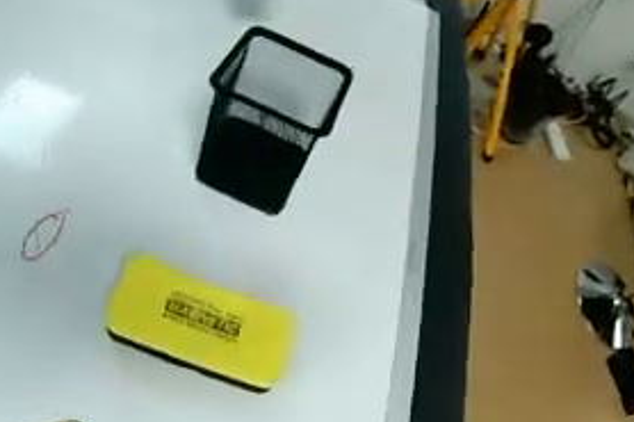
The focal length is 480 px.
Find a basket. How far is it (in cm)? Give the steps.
Pixel: (277, 90)
Opposite edges: (229, 194), (298, 45)
Apparent size = √((298 - 229)² + (194 - 45)²) = 164 px
True size ≈ 11.5 cm
Distance from the camera = focal length × true size / apparent size = 480 × 11.5 / 164 = 33.7 cm
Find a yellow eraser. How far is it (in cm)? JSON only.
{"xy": [181, 318], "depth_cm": 25.8}
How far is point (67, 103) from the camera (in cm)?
32.2
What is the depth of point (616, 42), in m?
2.348
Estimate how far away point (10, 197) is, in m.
0.267
